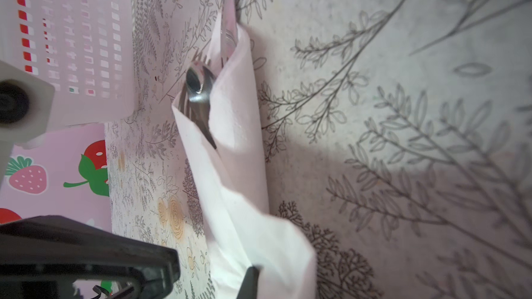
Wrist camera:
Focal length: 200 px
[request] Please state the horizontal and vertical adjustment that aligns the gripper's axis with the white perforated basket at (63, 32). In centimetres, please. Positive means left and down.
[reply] +18.9, -10.7
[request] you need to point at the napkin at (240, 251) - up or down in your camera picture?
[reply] up
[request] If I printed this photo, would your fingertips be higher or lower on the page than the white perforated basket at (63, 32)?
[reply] lower
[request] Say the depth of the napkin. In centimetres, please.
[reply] 9.4
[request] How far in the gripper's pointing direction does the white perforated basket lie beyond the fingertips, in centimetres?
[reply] 16.6
